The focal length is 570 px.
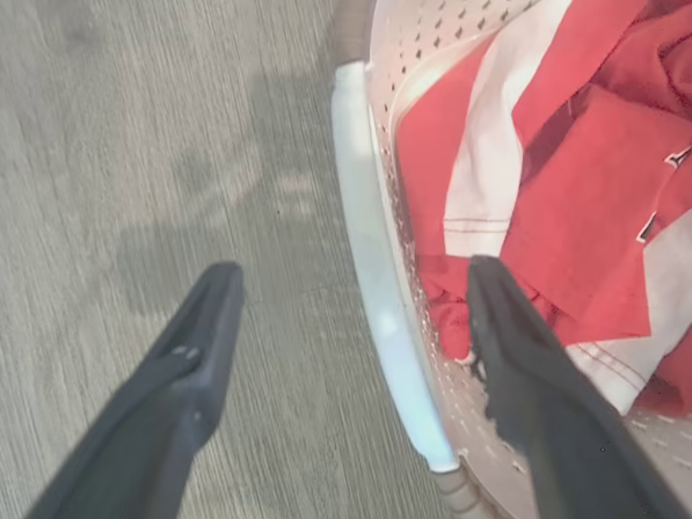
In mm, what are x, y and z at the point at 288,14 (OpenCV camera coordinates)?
(-32, -135, 304)

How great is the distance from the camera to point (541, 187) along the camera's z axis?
25.2cm

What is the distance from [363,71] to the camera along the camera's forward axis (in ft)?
0.502

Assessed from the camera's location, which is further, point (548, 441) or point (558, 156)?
point (558, 156)

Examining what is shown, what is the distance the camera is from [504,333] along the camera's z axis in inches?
3.34

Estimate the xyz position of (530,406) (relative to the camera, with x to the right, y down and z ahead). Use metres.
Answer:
(0.024, 0.019, 0.076)

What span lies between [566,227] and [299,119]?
5.97 inches

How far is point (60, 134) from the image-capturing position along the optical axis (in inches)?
12.35

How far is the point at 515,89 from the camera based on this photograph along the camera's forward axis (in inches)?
9.91

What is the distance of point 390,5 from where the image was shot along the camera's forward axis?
6.88 inches

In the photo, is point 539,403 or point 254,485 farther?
point 254,485

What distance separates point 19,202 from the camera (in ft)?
1.045

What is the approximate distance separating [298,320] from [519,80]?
0.172 metres

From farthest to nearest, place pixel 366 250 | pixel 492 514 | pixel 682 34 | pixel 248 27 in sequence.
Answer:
pixel 248 27
pixel 682 34
pixel 492 514
pixel 366 250

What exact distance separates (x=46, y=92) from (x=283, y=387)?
209mm

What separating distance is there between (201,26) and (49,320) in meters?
0.183

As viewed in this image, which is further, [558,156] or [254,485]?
[254,485]

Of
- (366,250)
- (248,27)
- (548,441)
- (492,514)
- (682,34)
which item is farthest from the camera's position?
(248,27)

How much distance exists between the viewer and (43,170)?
1.037 ft

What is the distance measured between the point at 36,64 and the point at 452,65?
0.227 metres

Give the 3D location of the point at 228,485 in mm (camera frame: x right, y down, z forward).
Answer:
(-65, 126, 333)

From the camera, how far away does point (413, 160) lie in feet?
0.885

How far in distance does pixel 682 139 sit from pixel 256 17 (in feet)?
0.731
